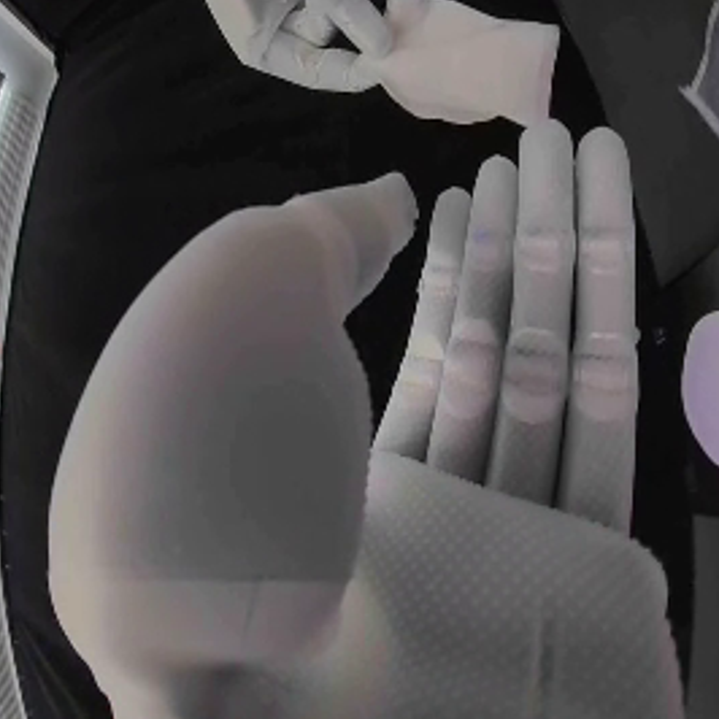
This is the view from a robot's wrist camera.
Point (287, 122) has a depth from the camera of 0.674 m.
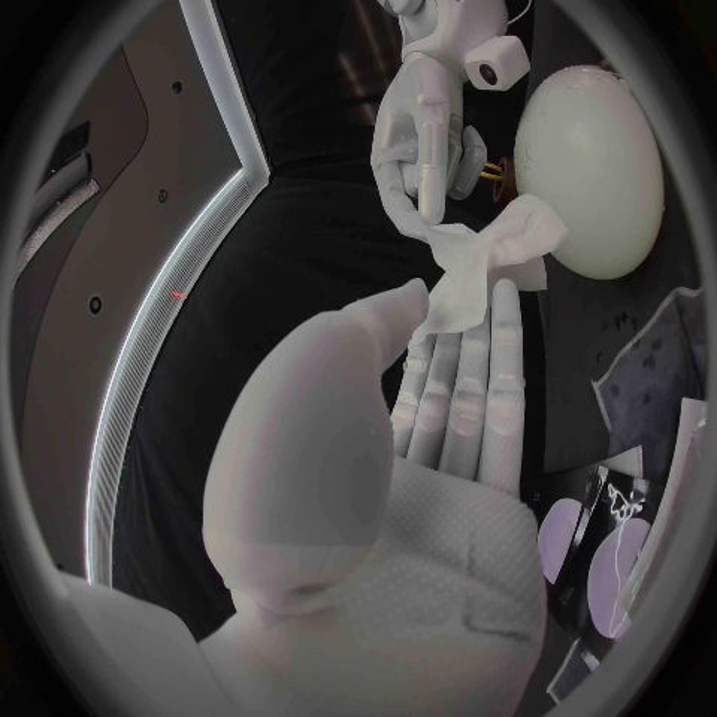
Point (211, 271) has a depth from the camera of 0.940 m.
